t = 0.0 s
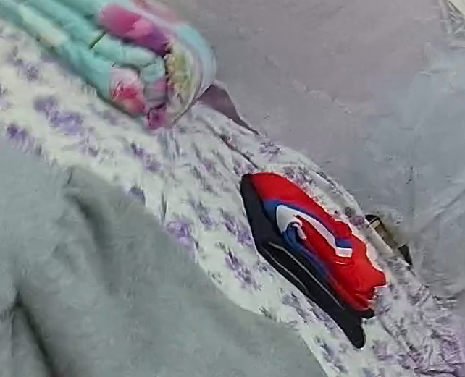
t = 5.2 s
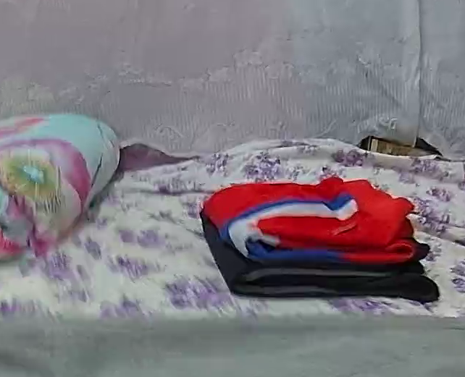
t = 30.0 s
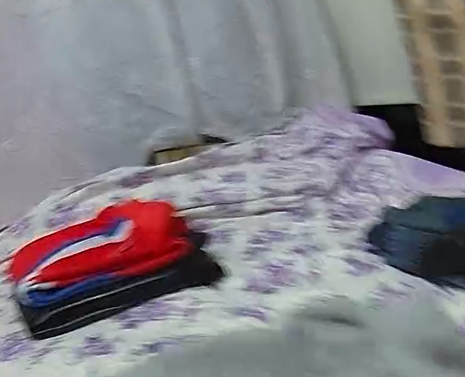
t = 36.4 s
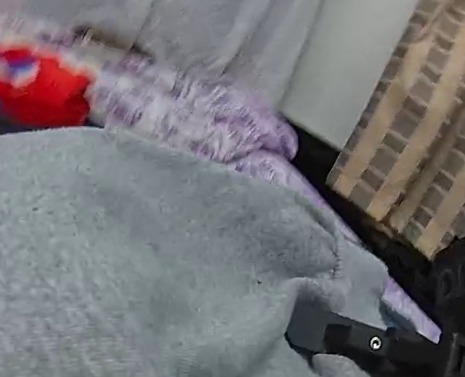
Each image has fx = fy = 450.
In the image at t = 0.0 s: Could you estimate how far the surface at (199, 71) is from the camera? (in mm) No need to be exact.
667 millimetres

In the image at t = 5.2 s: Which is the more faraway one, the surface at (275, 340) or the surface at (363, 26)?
The surface at (363, 26)

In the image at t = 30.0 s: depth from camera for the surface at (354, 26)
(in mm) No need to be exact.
1098 millimetres

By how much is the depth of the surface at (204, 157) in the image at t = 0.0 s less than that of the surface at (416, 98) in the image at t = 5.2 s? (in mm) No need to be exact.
112 millimetres

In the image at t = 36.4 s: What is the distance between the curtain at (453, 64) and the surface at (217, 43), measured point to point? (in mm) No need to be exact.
502 millimetres

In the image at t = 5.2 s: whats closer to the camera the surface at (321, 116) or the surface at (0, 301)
The surface at (0, 301)

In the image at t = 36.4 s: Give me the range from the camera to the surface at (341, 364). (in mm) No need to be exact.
176 millimetres

